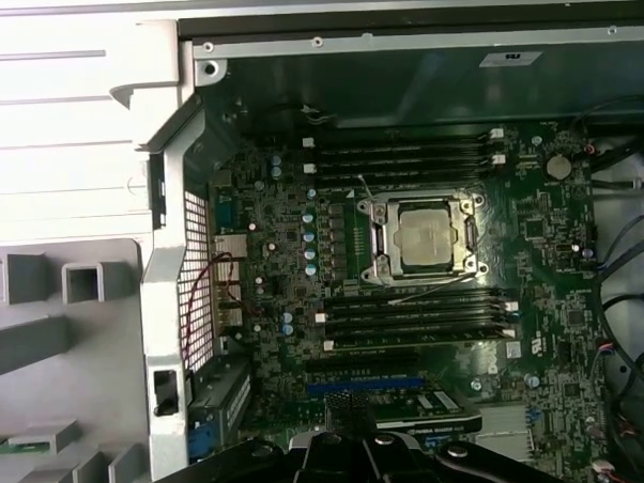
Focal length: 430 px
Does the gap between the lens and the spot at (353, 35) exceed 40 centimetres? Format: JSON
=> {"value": false}
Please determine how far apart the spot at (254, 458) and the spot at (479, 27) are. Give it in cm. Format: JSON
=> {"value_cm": 19.8}
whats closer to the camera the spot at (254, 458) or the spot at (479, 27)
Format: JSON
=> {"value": "spot at (254, 458)"}
